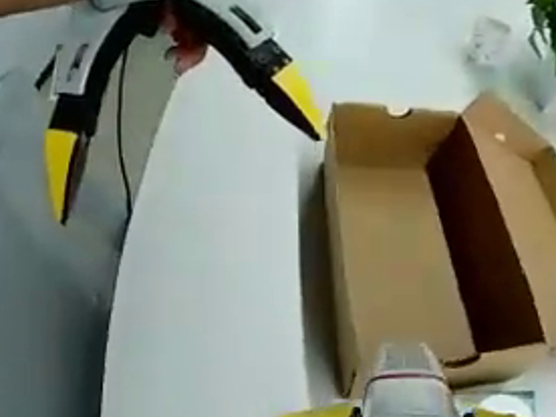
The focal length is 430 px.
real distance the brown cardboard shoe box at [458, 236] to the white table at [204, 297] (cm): 27.5
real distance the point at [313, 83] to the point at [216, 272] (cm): 34.6
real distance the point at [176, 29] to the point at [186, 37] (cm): 1.0
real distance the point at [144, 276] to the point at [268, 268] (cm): 13.0
